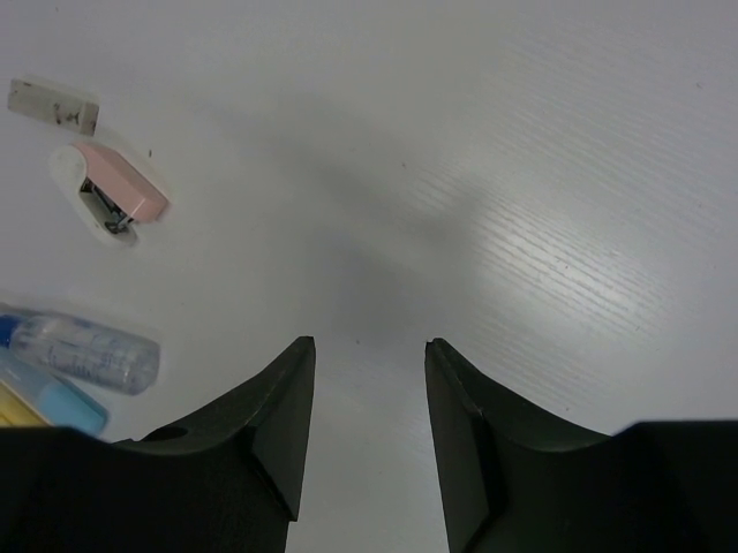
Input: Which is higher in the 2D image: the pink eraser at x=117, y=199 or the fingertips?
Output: the pink eraser at x=117, y=199
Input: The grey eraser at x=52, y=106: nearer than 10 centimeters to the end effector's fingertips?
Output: no
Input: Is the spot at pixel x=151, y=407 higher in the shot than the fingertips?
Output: no
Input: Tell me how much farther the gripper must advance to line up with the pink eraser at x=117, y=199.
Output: 130 millimeters
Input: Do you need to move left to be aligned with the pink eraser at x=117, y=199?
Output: yes
